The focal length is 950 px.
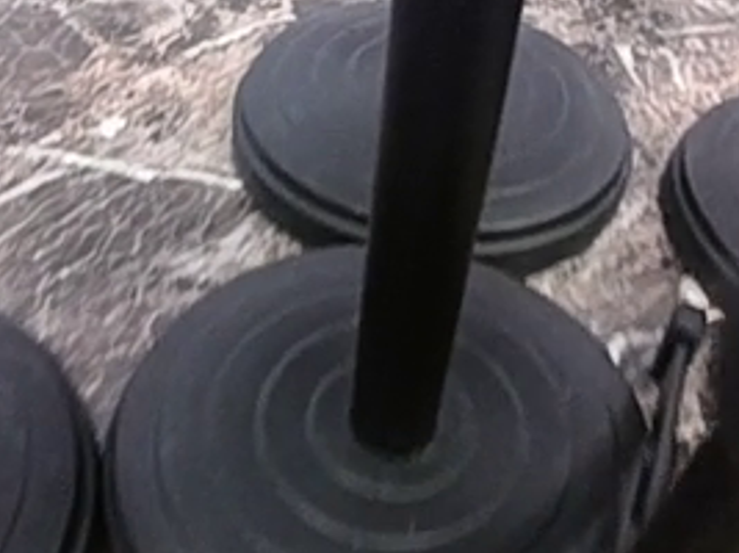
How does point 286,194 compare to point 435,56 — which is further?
point 286,194

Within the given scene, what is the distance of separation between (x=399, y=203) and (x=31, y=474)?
9.0cm

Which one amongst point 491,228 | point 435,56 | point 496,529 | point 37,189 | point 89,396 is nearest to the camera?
point 435,56

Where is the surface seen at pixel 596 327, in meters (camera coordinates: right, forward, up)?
(0.055, 0.226, -0.012)

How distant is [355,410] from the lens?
0.550ft

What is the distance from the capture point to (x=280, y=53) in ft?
0.897

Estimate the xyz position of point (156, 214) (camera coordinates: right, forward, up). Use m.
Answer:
(-0.055, 0.243, 0.016)

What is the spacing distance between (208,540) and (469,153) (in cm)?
8.2

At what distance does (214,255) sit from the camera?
0.766 feet

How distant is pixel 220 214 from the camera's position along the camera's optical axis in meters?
0.243

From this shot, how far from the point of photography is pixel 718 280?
0.230m

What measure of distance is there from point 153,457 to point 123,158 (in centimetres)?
11.0

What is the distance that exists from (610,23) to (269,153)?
0.152m

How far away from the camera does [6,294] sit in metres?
0.221

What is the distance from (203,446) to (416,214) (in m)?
0.068

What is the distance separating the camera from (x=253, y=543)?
160mm

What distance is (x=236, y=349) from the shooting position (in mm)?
191

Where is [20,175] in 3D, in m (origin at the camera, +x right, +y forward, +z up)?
(-0.096, 0.250, 0.028)

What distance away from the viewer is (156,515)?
0.165 meters

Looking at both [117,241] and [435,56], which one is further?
[117,241]

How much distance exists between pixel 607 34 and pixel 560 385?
0.569ft

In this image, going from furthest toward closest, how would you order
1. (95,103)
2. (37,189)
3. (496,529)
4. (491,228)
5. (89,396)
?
(95,103) > (37,189) > (491,228) > (89,396) > (496,529)
